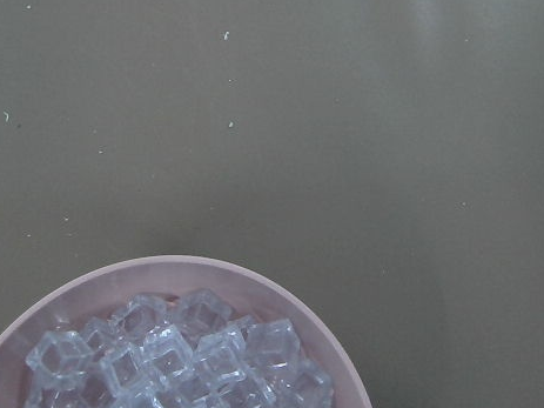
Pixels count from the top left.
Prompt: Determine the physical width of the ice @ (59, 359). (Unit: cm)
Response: 2.9

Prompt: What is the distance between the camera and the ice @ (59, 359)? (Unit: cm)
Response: 28.1

